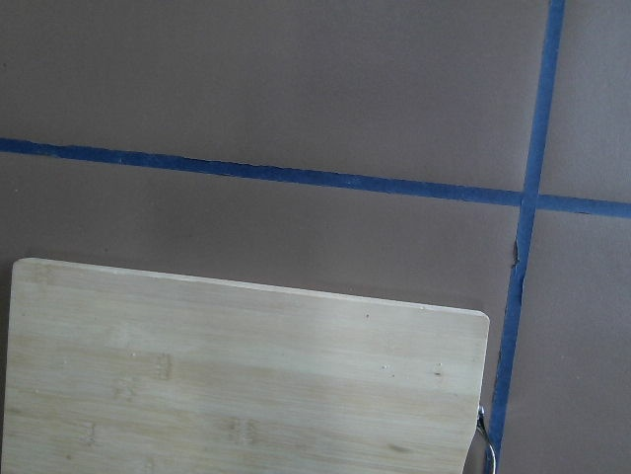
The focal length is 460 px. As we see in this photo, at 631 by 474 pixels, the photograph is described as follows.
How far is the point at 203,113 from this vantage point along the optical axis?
0.324m

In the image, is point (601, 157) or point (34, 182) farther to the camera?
point (34, 182)

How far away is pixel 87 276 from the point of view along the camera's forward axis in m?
0.322

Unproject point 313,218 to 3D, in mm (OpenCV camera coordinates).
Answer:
(-3, -12, 324)

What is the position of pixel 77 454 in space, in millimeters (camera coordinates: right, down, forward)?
(-172, 157, 327)

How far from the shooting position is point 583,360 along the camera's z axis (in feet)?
1.046

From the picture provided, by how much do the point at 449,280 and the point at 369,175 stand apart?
3.66 inches

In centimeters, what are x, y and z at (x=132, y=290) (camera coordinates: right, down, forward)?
(-12.9, 3.9, 32.1)

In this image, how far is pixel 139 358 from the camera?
32.1 centimetres

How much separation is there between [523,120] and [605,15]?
8.8 centimetres

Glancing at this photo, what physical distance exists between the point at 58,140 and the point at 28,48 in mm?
70

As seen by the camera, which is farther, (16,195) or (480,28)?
(16,195)

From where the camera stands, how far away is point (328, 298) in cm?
31.4

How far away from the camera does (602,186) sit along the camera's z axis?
1.021 ft

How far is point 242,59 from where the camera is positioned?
0.321 metres

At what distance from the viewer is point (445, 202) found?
1.043 feet

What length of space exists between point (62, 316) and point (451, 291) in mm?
275

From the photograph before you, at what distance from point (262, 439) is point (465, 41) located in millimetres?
309

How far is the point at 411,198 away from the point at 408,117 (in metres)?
0.057

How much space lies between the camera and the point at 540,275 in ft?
1.040
